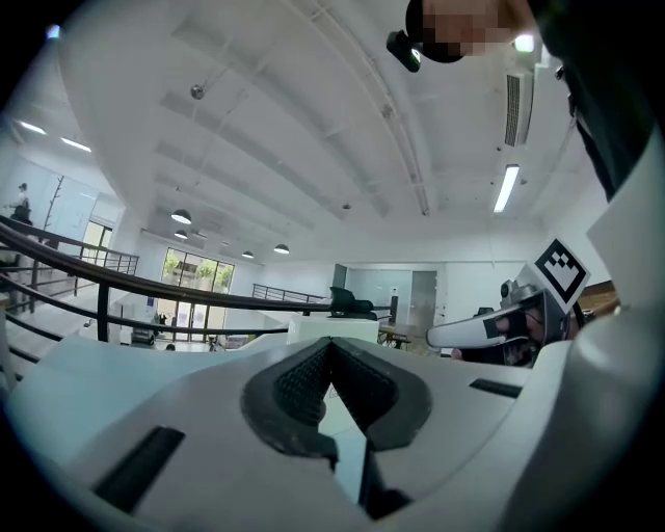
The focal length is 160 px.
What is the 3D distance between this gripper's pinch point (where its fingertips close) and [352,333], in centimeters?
28.2

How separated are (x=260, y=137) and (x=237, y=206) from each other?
122.38 inches

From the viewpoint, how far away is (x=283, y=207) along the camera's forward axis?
5.056 metres

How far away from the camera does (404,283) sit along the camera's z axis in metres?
5.465

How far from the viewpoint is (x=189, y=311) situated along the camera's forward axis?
5720 millimetres

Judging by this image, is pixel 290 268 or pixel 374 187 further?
pixel 290 268

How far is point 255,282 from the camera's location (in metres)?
7.530

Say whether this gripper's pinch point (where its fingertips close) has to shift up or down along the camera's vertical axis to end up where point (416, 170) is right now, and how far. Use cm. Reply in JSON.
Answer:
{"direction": "up", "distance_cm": 168.0}

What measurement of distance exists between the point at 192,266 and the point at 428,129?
8883mm

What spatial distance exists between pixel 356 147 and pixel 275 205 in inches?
129.46

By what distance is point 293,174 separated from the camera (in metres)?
3.570

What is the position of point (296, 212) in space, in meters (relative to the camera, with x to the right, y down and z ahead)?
(-1.132, -1.744, 5.410)

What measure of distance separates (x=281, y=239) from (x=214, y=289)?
4.025 meters

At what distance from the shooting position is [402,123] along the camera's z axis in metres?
1.593

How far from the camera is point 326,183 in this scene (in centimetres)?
380.4

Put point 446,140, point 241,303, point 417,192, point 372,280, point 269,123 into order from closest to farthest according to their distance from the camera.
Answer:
point 241,303 < point 446,140 < point 269,123 < point 417,192 < point 372,280

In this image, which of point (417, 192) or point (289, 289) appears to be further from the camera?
point (289, 289)

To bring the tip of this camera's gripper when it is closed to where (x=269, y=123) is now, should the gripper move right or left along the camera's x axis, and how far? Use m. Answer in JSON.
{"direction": "left", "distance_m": 1.063}

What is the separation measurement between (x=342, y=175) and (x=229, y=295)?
11.542ft

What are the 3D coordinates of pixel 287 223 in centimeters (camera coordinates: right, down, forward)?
(-161.3, -146.8, 597.0)

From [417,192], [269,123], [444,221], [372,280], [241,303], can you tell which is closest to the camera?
[241,303]

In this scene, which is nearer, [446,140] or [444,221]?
[446,140]

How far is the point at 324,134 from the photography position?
2.285 m

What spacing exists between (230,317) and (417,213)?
9291mm

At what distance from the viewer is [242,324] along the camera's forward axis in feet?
23.767

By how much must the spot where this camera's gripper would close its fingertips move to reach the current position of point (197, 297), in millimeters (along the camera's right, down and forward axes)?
(-751, 156, 621)

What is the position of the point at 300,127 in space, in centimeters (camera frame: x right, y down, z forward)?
(-43.4, -212.4, 201.7)
